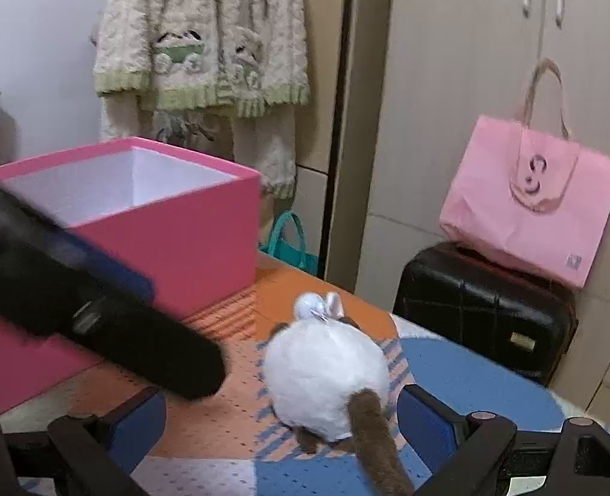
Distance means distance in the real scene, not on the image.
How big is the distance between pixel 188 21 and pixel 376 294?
2.710 feet

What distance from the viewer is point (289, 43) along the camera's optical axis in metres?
1.069

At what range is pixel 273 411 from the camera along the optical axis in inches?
10.68

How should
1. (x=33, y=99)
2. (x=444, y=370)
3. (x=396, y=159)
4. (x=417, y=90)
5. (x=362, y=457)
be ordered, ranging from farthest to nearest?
(x=33, y=99), (x=396, y=159), (x=417, y=90), (x=444, y=370), (x=362, y=457)

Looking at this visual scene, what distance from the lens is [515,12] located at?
76.0 centimetres

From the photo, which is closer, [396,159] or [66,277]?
[66,277]

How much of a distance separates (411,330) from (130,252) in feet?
0.781

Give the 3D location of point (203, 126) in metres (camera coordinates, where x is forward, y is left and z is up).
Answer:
(1.431, 0.333, 0.411)

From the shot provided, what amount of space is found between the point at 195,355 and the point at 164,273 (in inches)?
8.94

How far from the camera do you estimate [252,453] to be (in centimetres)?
23.8

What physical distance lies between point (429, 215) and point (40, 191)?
832 mm

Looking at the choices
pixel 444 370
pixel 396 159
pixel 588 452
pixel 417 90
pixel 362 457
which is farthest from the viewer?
pixel 396 159

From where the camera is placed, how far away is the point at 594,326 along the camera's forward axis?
0.835m

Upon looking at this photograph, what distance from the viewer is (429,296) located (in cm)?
83.0

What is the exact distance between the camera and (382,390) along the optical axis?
222 mm

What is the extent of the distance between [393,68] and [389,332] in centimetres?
78.2

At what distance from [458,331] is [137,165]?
2.059ft

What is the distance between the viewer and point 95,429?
0.278 ft

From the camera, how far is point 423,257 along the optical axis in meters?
0.863

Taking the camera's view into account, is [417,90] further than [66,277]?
Yes

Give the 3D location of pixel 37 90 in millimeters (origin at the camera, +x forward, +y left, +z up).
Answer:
(1253, 890, 564)

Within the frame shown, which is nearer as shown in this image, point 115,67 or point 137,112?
point 115,67

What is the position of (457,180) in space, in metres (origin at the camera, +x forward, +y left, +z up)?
(0.836, -0.298, 0.135)
